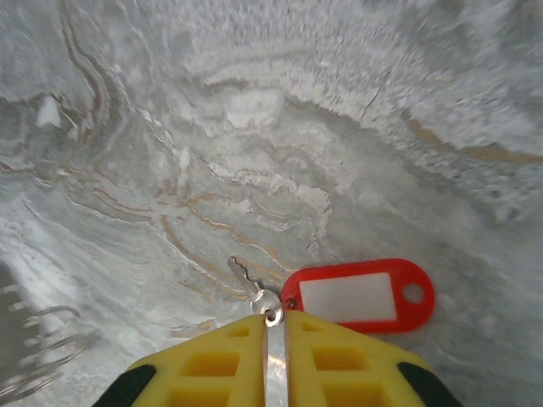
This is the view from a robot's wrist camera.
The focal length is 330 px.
**I'd like to know the distance between the red plastic key at x=361, y=297 and the point at x=331, y=76. Round it.**
3 inches

**Give me the direct distance from the point at x=295, y=154 to the point at x=169, y=286. Round it.**
3 inches

**What depth would a depth sensor at the camera report for the red plastic key at x=361, y=297? Round it.**
4 inches

**Of the point at x=413, y=114 and the point at x=27, y=151, which is a longer way from the camera?**
The point at x=27, y=151

**Measured from the camera, is the point at x=519, y=21 farther than the point at x=169, y=286?**
Nope

**what is distance of the point at x=295, y=154 to the camera
Round it.**
5 inches

**Tell me the distance from the camera to the point at x=331, y=76. Round it.**
4 inches

